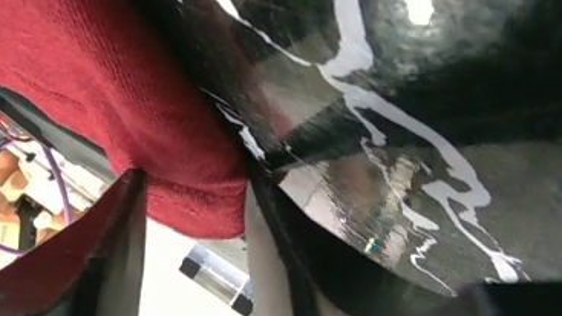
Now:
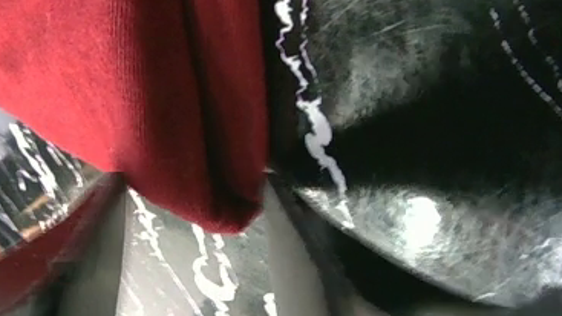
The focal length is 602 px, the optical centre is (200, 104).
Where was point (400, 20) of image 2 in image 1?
moved
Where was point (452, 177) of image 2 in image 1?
moved
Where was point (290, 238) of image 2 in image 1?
on the gripper
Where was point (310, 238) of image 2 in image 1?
on the gripper
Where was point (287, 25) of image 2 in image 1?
moved
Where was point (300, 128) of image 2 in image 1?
moved
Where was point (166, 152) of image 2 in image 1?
moved
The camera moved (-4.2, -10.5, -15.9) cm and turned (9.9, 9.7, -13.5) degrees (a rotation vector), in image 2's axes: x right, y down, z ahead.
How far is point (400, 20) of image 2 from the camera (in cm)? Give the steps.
Same point in image 1: it moved, so can't triangulate
Depth by eye ≈ 9.6 cm
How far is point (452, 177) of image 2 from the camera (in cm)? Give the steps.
Same point in image 1: it moved, so can't triangulate
Depth by eye ≈ 10.8 cm
